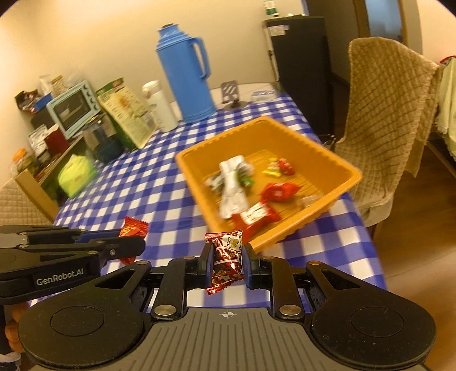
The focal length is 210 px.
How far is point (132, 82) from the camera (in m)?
1.243
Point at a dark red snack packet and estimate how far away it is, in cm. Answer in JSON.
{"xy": [226, 261], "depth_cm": 13.2}
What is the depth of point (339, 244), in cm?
26.4
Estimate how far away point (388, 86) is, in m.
0.512
